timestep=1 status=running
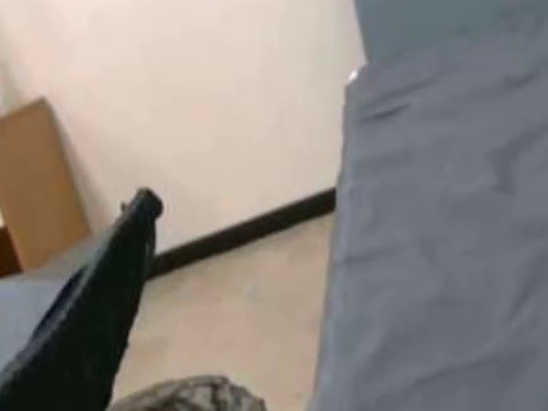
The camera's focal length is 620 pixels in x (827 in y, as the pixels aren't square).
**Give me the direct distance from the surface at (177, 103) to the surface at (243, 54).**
Roughly 19.5 cm

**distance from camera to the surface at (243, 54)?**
Roughly 157.7 cm

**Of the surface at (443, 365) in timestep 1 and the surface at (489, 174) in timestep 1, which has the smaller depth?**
The surface at (443, 365) in timestep 1

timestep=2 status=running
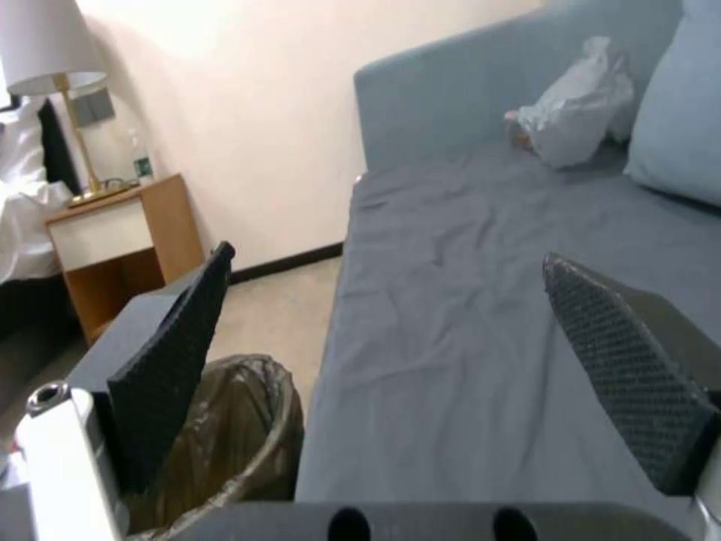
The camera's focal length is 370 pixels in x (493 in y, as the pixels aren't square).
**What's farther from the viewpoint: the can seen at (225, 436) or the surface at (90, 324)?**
The surface at (90, 324)

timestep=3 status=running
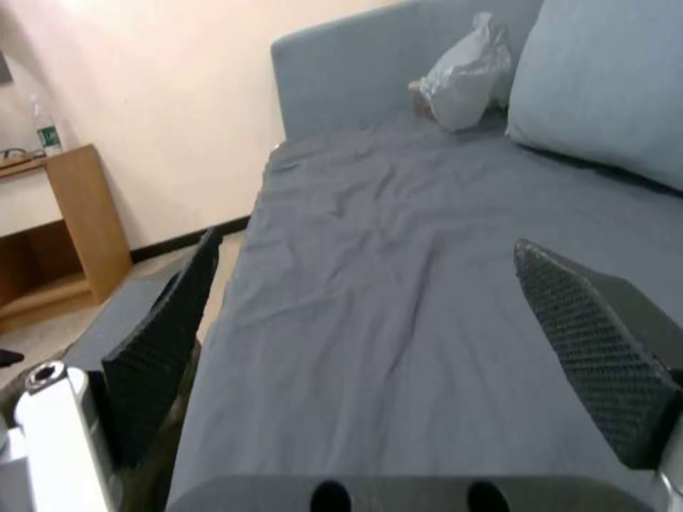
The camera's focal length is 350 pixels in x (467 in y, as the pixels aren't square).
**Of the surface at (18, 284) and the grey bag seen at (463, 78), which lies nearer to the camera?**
The grey bag seen at (463, 78)

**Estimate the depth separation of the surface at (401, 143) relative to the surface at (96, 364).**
Roughly 75.4 cm

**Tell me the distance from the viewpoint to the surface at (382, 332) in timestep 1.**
Roughly 39.3 cm

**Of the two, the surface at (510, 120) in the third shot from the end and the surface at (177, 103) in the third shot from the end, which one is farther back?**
The surface at (177, 103) in the third shot from the end

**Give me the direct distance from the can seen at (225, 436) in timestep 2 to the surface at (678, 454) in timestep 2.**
Roughly 55.9 cm

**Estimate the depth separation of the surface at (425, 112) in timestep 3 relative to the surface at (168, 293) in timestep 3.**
Roughly 90.0 cm

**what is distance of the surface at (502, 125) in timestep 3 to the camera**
Roughly 77.2 cm

